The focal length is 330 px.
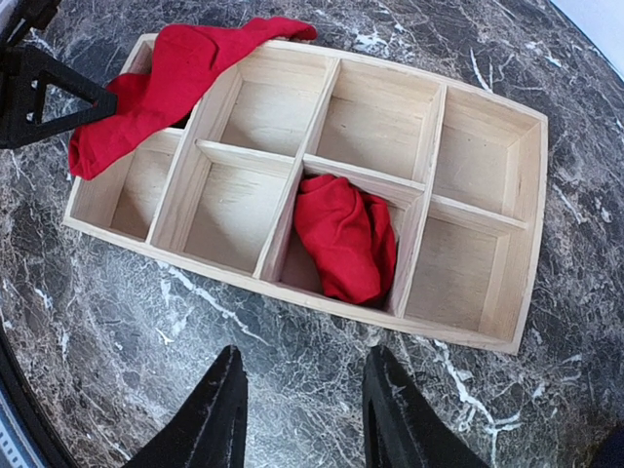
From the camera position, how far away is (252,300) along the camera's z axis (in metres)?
0.230

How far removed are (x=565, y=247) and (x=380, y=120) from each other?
18.3 centimetres

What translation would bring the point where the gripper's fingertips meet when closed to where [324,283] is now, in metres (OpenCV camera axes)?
(0.012, 0.000, 0.124)

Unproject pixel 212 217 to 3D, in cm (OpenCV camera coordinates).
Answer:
(-6.6, -1.2, 23.7)

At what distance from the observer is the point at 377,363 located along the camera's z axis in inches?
2.76

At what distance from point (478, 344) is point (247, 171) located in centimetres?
19.2

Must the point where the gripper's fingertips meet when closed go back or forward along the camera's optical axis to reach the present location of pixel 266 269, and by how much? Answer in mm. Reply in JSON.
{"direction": "forward", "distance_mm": 103}

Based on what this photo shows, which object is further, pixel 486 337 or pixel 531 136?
pixel 531 136

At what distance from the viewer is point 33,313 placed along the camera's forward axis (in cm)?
24.4

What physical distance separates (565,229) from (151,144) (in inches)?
13.67

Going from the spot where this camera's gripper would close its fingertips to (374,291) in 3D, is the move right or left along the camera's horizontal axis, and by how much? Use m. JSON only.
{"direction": "right", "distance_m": 0.040}

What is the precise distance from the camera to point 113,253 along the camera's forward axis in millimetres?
244

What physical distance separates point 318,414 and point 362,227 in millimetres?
135

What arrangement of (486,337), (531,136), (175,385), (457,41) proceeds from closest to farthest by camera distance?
(486,337) → (531,136) → (175,385) → (457,41)

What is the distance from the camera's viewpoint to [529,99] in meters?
0.233

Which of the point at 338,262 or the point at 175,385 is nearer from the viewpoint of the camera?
the point at 338,262

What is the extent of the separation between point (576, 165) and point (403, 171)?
17.0 centimetres

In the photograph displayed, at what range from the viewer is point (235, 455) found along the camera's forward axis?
0.217ft

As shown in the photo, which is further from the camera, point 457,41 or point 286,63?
point 457,41

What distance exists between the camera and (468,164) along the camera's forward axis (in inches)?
8.94

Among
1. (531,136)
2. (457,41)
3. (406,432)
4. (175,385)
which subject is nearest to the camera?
(406,432)

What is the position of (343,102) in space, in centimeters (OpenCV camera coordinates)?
(3.2, -10.1, 24.2)

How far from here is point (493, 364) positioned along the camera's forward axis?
20.8cm

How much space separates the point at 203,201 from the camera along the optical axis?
0.239m

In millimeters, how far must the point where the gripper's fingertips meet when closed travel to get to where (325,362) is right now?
151

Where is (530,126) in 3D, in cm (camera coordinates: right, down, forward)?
(15.9, -7.5, 18.6)

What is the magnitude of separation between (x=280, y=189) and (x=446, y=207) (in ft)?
0.371
